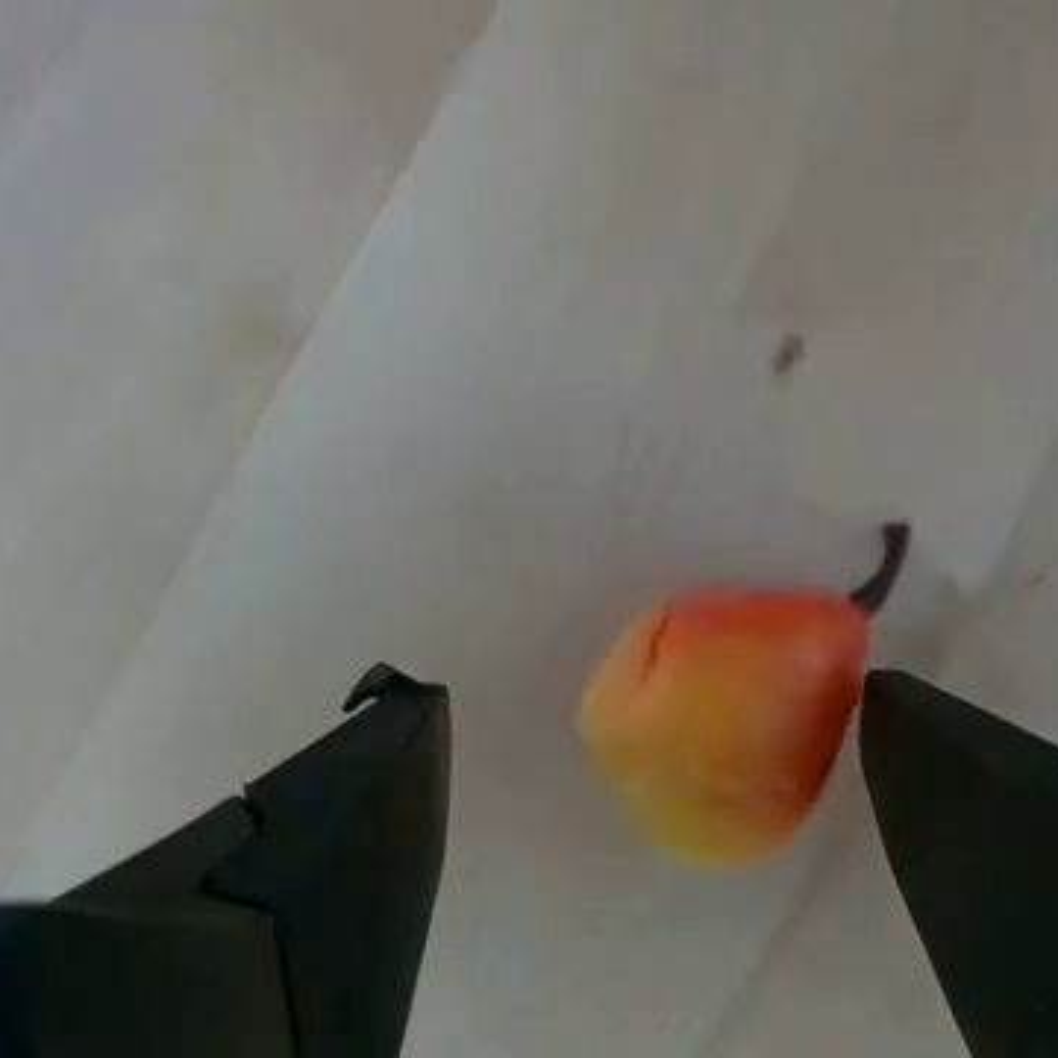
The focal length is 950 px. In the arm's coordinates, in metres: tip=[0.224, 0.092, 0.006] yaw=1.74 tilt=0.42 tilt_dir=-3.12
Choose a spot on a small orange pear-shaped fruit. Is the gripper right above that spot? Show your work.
Small orange pear-shaped fruit: pixel (727, 721)
Where the gripper would land: (653, 704)
Offset right in the image ≈ 0.007 m
Offset up in the image ≈ -0.001 m
Image right, in the arm's axes = (cos(yaw), sin(yaw)) = (cos(1.74), sin(1.74)) = (-0.168, 0.986)
Image up, in the arm's axes = (-sin(yaw), cos(yaw)) = (-0.986, -0.168)
Move = offset right × image right + offset up × image up = 0.007 × (-0.168, 0.986) + (-0.001) × (-0.986, -0.168) = (0.000, 0.007) m
Target = tip + move = (0.224, 0.092) + (0.000, 0.007) = (0.224, 0.099) m
Length of the move = √(0.000² + 0.007²) = 0.007 m
Lined up (within 0.02 m)? 0.007 < 0.02, so yes
